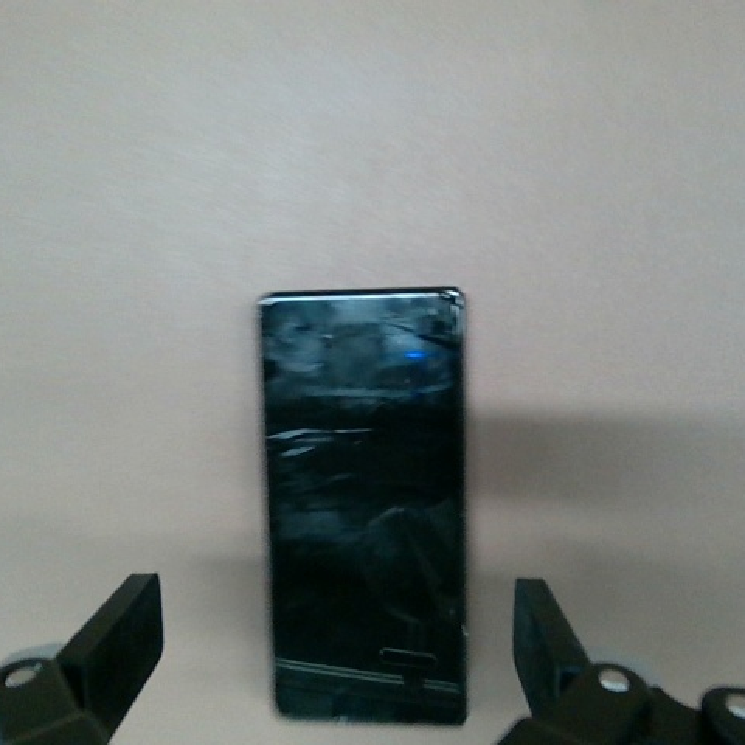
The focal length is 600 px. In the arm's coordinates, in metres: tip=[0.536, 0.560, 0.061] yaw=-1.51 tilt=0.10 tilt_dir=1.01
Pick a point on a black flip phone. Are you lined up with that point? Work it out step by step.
Black flip phone: pixel (363, 363)
Spot straight below the gripper: (362, 532)
Gap right in the image ≈ 0.002 m
Gap up in the image ≈ 0.060 m
Image right, in the arm's axes = (cos(yaw), sin(yaw)) = (cos(-1.51), sin(-1.51)) = (0.061, -0.998)
Image up, in the arm's axes = (-sin(yaw), cos(yaw)) = (0.998, 0.061)
Move = gap right · image right + gap up · image up = 0.002 · (0.061, -0.998) + 0.060 · (0.998, 0.061) = (0.060, 0.002) m
New position = tip + move = (0.536, 0.560) + (0.060, 0.002) = (0.596, 0.562) m
Distance to move = √(0.060² + 0.002²) = 0.060 m
Lined up (within 0.02 m)? 0.060 ≥ 0.02, so no
